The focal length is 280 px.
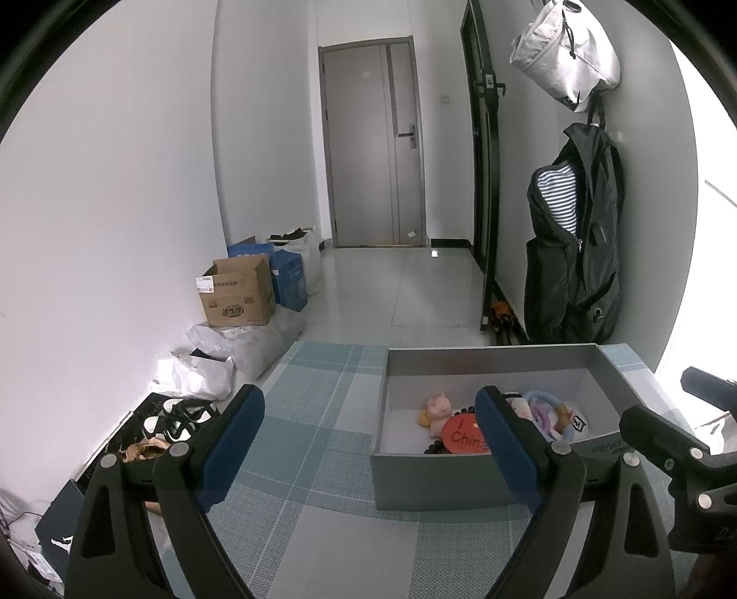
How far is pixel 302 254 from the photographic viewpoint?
139.6cm

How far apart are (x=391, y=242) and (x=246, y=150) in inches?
59.05

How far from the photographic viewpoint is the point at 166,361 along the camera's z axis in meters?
0.76

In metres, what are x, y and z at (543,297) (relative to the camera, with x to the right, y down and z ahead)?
(0.332, -0.031, 0.466)

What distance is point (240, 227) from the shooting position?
50.30 inches

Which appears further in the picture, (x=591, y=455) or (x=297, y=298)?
(x=297, y=298)

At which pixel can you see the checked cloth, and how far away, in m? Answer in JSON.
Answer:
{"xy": [304, 415], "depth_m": 0.227}

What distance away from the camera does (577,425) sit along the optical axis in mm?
174

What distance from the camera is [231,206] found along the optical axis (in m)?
1.20

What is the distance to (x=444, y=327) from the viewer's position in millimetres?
1174

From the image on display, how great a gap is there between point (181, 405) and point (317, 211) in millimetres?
1996

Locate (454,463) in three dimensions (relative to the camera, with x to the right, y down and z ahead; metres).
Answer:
(0.041, 0.071, 0.117)

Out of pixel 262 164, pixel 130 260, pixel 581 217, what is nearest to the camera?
pixel 581 217

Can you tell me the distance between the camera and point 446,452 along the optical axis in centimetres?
17.8

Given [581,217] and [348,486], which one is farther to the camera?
[581,217]

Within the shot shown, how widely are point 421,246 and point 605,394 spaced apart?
2361 mm

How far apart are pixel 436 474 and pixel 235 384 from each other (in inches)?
36.40

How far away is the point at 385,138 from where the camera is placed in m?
2.04
